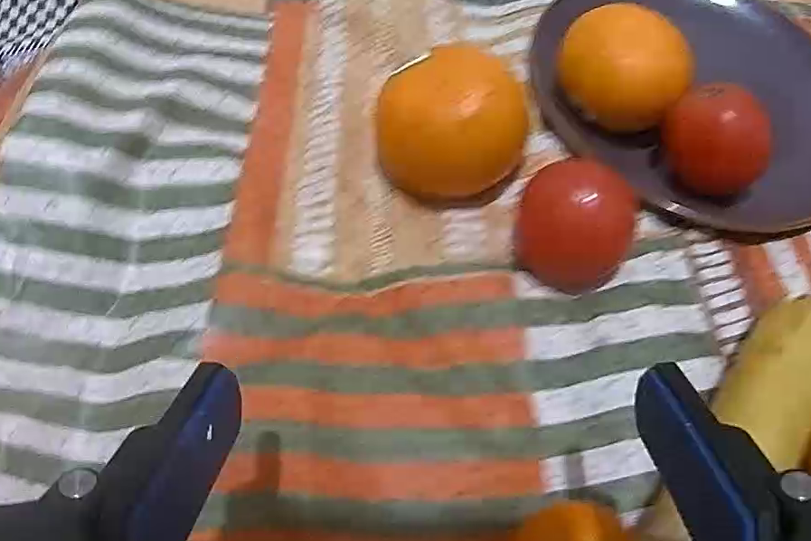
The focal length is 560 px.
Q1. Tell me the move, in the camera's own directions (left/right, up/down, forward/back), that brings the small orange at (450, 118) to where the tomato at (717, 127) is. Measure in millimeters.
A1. right 109 / down 1 / back 5

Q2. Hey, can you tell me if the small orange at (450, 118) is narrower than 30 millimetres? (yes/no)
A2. no

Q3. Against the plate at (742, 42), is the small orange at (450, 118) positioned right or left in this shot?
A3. left

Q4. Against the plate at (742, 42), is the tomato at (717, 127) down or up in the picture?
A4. down

